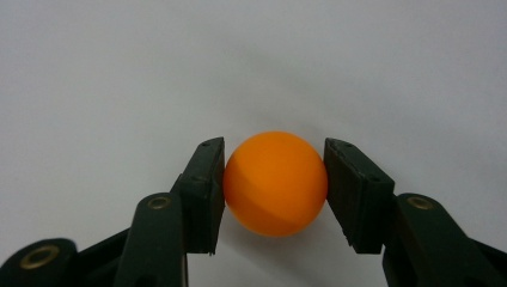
A grasp on the orange ball @ column 275, row 176 requires a jaw opening of about 34 millimeters.
